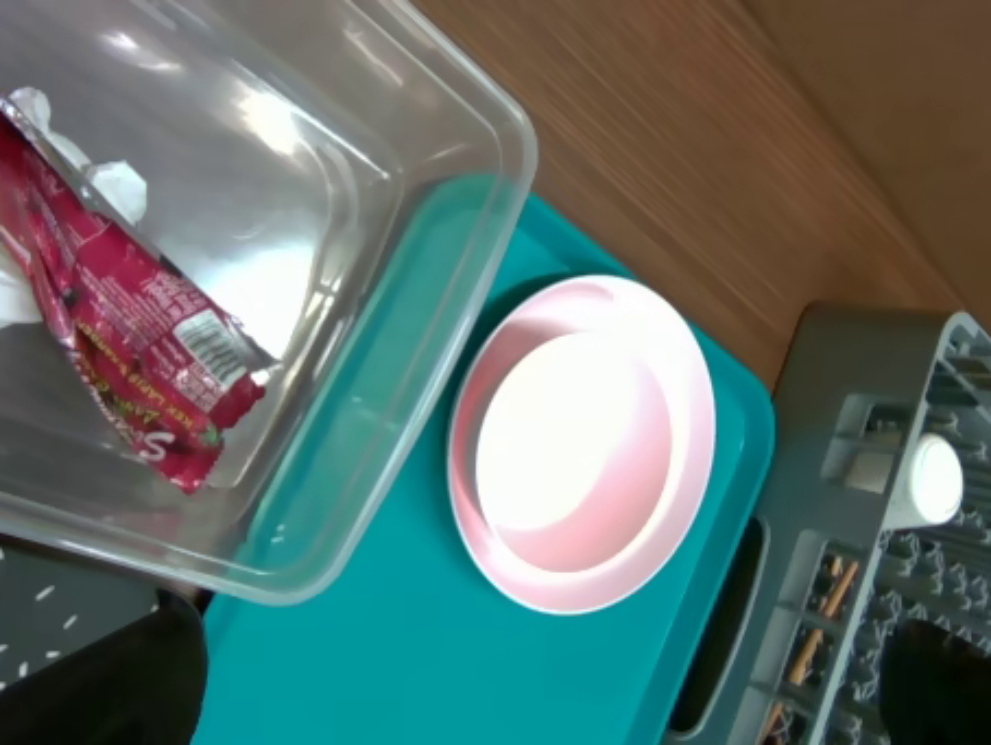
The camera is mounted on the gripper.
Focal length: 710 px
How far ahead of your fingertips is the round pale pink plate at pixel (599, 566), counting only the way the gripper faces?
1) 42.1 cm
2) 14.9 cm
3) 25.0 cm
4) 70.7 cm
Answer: 3) 25.0 cm
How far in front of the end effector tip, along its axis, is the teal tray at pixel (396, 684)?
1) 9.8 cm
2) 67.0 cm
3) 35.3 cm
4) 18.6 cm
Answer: 4) 18.6 cm
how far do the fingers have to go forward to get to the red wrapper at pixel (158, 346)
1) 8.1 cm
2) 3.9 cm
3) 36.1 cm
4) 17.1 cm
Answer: 4) 17.1 cm
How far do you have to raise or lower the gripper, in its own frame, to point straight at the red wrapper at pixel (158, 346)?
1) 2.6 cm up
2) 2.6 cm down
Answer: 2) 2.6 cm down
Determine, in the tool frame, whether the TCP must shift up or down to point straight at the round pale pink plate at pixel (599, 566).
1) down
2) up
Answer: 1) down
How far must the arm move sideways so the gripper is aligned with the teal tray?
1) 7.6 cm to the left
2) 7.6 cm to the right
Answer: 1) 7.6 cm to the left
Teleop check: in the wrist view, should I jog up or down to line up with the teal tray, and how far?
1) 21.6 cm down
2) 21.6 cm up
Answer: 1) 21.6 cm down
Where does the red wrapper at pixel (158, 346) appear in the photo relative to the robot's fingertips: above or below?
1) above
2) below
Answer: 1) above
